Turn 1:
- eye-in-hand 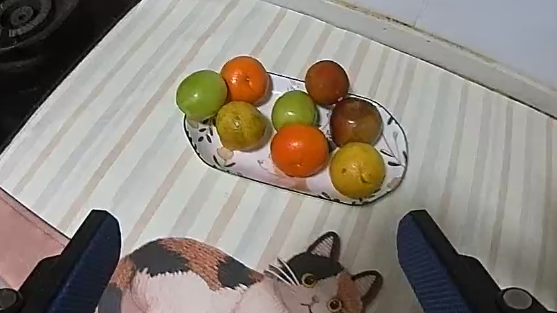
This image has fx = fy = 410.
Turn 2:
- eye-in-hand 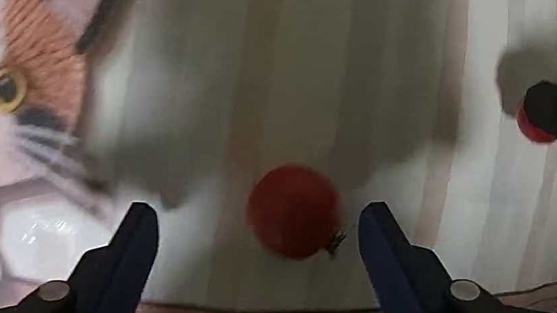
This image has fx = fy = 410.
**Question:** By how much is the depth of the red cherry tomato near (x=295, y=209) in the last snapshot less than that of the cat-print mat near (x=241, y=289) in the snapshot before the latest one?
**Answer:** 0.273 m

